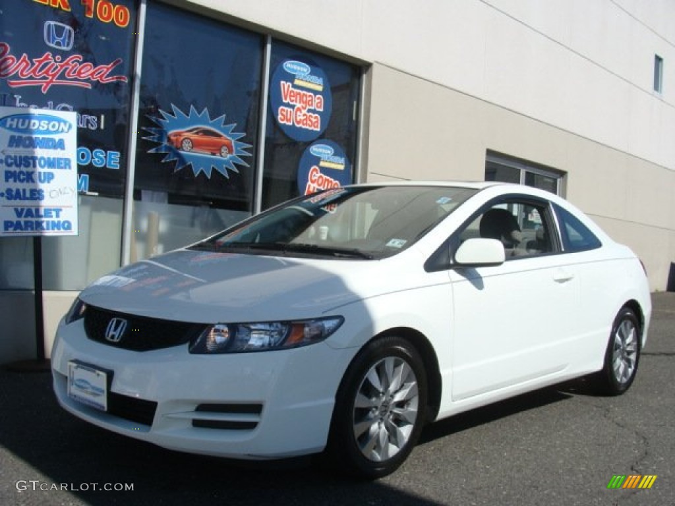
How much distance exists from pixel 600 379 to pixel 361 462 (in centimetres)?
270

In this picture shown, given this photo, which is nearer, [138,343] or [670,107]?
[138,343]

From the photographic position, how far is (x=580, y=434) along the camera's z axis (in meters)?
4.40

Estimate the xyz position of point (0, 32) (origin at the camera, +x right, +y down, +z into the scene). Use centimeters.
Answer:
(-288, -188, 593)

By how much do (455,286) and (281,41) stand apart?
5.18m

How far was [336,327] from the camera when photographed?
316 cm

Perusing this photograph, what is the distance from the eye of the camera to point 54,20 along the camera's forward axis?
624 centimetres

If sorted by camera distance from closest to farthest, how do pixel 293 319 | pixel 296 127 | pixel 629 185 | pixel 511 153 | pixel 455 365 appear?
pixel 293 319 < pixel 455 365 < pixel 296 127 < pixel 511 153 < pixel 629 185

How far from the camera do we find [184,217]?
287 inches

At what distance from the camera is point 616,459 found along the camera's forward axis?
156 inches

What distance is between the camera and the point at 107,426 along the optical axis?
3.16 meters

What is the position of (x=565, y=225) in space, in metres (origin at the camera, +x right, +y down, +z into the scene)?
(1.62, -0.19, 4.94)

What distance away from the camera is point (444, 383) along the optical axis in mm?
3715

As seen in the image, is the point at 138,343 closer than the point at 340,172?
Yes

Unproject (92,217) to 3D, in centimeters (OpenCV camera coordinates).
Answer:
(-232, -33, 657)

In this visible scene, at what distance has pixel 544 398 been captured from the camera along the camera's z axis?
5.27 metres

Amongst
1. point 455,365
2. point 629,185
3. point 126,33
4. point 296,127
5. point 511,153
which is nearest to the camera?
point 455,365

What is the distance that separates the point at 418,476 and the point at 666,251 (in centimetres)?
1512

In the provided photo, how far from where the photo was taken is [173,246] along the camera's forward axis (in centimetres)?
724

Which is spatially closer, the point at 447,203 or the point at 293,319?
the point at 293,319

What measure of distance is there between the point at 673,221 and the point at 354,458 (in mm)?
16093

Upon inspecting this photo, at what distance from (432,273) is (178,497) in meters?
1.68

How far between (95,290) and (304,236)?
1267 millimetres
